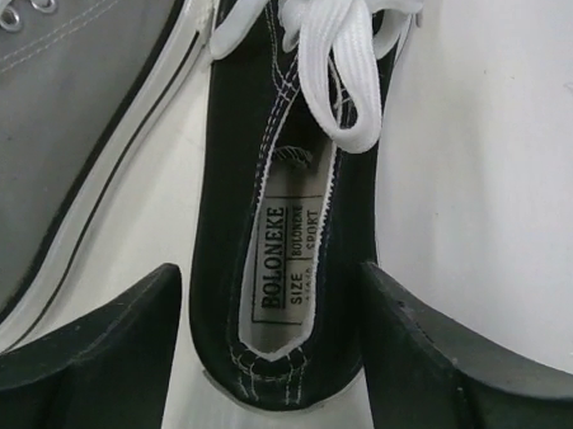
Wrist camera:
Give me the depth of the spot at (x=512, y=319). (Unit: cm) 17.8 cm
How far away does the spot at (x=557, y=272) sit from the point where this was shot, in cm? 18.4 cm
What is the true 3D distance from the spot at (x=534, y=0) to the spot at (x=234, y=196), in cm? 19.2 cm
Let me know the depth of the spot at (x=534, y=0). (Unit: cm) 24.0 cm
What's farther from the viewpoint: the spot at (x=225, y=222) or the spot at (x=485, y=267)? The spot at (x=485, y=267)
